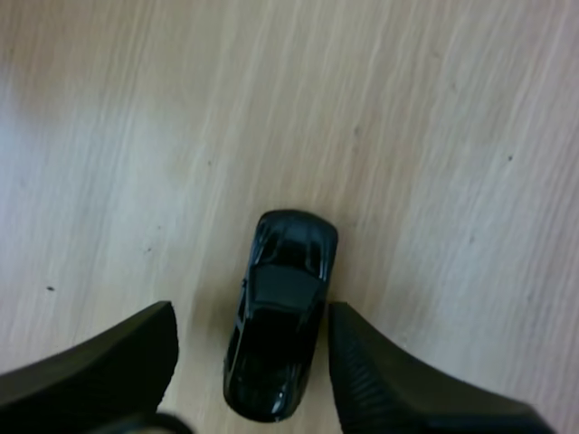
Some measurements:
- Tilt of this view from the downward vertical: 6°
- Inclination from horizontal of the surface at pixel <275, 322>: 3°
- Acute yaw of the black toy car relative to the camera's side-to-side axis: 77°
